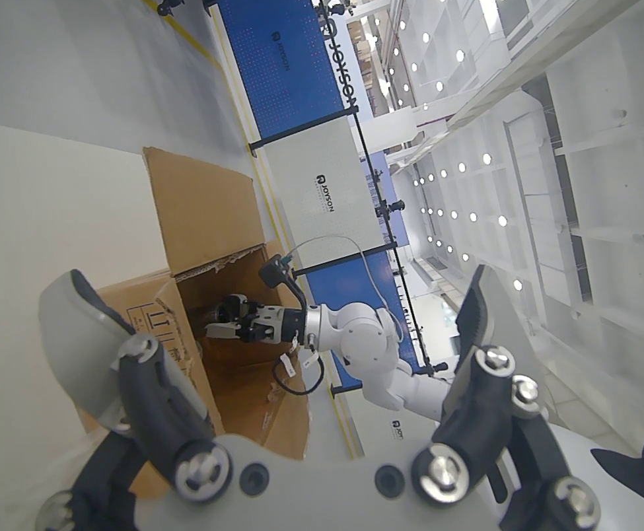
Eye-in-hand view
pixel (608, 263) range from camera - 14.2 feet
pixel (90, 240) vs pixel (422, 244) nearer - pixel (90, 240)
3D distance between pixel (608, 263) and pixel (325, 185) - 14.1 feet
